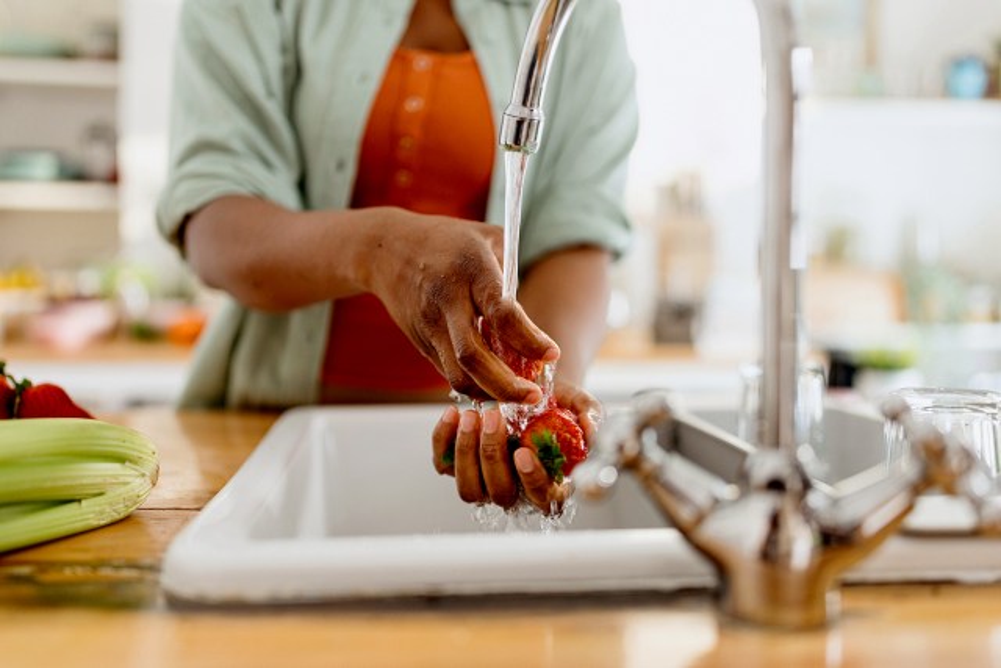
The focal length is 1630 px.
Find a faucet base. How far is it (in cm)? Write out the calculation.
Pixel: (779, 603)
Edges: (720, 598), (840, 609)
Apparent span = √((840 - 720)² + (609 - 598)²) = 121 px
Physical span ≈ 5.4 cm
Depth = focal length · physical span / apparent span = 1630 · 5.4 / 121 = 72.7 cm
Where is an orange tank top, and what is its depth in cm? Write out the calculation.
Pixel: (412, 177)
Edges: (365, 399), (446, 55)
Apparent span = √((446 - 365)² + (399 - 55)²) = 353 px
Physical span ≈ 28.5 cm
Depth = focal length · physical span / apparent span = 1630 · 28.5 / 353 = 131.6 cm
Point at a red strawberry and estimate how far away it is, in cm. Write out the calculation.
Pixel: (556, 440)
Edges: (540, 413), (570, 473)
Apparent span = √((570 - 540)² + (473 - 413)²) = 67 px
Physical span ≈ 3.8 cm
Depth = focal length · physical span / apparent span = 1630 · 3.8 / 67 = 92.4 cm
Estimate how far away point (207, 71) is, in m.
1.248
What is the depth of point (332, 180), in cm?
129.5
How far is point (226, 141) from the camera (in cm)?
120.9
